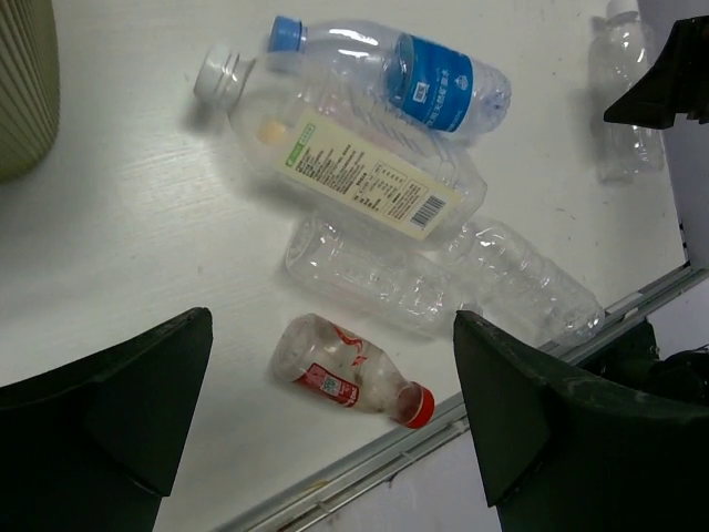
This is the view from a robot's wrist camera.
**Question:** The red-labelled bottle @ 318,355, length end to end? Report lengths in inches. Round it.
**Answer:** ~6 inches

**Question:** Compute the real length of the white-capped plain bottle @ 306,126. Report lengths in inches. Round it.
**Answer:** ~9 inches

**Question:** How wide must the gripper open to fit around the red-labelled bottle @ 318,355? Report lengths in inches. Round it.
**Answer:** ~2 inches

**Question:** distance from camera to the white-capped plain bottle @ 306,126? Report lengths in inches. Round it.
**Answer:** ~11 inches

